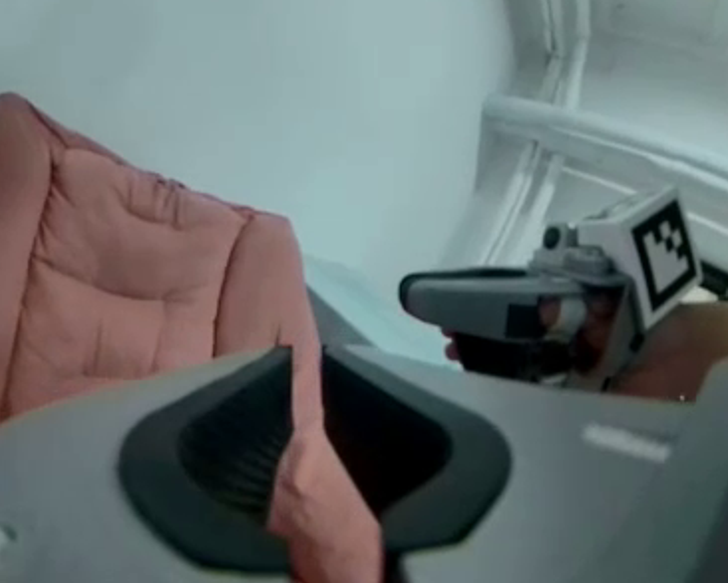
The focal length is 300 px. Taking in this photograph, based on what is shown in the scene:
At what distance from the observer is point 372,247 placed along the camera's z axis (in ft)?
4.788

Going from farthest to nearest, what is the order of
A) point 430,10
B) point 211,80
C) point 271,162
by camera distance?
point 430,10, point 271,162, point 211,80

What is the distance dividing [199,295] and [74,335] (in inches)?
9.11

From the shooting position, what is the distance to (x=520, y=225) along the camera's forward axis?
1.927 metres

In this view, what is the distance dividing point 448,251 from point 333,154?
4.976ft

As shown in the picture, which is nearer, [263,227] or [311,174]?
[263,227]

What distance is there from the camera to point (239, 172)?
72.5cm

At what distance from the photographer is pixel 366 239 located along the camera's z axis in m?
1.386

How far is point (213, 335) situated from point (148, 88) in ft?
1.806

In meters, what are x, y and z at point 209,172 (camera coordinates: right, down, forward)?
(-0.394, -0.297, 0.659)

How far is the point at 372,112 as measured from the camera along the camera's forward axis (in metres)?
0.982

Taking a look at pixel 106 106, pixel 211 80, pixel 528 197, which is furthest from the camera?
pixel 528 197

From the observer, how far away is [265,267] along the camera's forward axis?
584 mm

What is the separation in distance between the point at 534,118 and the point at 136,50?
198.2 centimetres

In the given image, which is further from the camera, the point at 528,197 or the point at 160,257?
the point at 528,197

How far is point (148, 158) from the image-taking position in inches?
20.36

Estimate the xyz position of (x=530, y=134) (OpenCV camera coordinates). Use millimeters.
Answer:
(1122, -932, 1711)

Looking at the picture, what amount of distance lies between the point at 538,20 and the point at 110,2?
116.70 inches

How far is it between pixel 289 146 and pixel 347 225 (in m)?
0.477

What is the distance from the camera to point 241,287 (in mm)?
561

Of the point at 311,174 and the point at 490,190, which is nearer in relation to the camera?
the point at 311,174

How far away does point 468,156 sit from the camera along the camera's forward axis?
71.11 inches

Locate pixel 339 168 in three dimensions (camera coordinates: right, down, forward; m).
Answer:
(-0.078, -0.437, 1.010)
